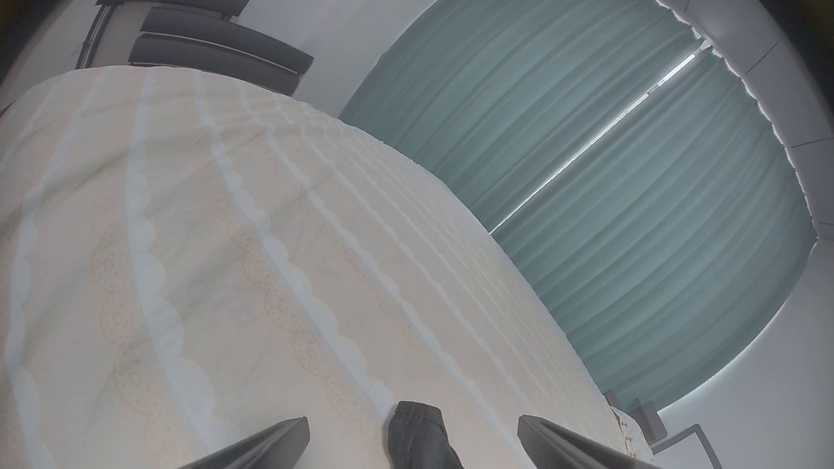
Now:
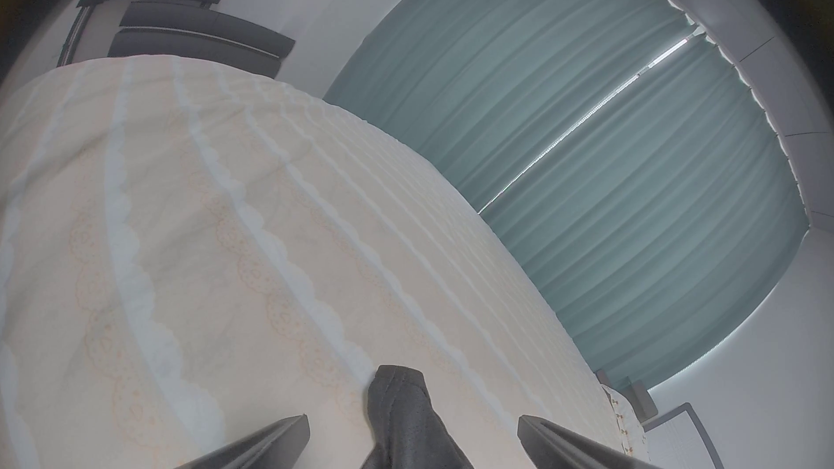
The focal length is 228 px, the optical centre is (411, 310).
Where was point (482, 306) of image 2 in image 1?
[495, 333]
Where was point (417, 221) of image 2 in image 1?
[433, 247]
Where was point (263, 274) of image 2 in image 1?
[289, 310]
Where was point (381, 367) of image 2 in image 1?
[401, 403]
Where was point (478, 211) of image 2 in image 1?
[491, 231]
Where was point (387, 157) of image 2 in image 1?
[404, 180]
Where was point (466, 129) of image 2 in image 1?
[479, 149]
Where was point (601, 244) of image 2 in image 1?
[613, 265]
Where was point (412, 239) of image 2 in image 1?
[429, 267]
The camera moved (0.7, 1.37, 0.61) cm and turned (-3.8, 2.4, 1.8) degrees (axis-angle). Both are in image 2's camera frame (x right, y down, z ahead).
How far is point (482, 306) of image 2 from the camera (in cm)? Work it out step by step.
Same point in image 1: (495, 333)
Lens distortion: small
With the camera's turn undone = (495, 333) rotated by (3.8, -2.4, -1.8) degrees = (484, 315)
Disparity in y = 315 - 306 = 9 px, too small to triangulate
Depth ~ 31.2 cm
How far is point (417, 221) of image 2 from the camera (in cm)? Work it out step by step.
Same point in image 1: (433, 247)
Lens distortion: small
With the camera's turn undone = (433, 247) rotated by (3.8, -2.4, -1.8) degrees = (421, 230)
Disparity in y = 230 - 221 = 9 px, too small to triangulate
Depth ~ 32.7 cm
